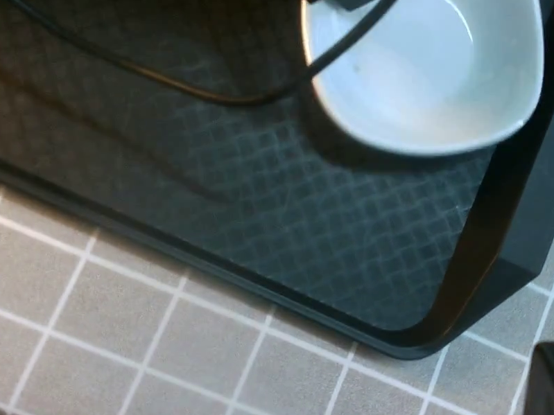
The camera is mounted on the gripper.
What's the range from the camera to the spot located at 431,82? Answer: 35.2 centimeters.
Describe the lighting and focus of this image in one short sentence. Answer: The lighting is uneven, with shadows across the upper left, and the image is slightly soft.
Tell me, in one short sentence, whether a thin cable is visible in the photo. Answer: Yes, a thin dark cable curves across the top of the photo.
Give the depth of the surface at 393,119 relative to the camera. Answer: 34.2 centimeters.
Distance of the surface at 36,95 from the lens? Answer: 32.5 centimeters.
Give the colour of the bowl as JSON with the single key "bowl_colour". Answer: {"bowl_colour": "white"}
